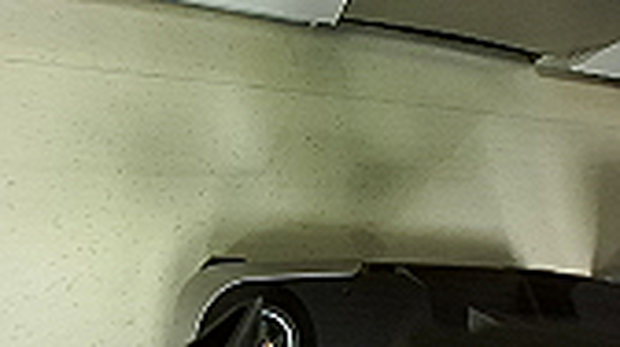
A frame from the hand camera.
How much extra distance from the camera does the point at (x=522, y=79) have compared with the point at (x=123, y=38)?
11.4 inches.

Need to know how much deeper the point at (x=83, y=27) is than the point at (x=581, y=300).
8.9 inches.

Please tell me the depth of the point at (x=477, y=57) as seen from the camera.
35.5 inches.

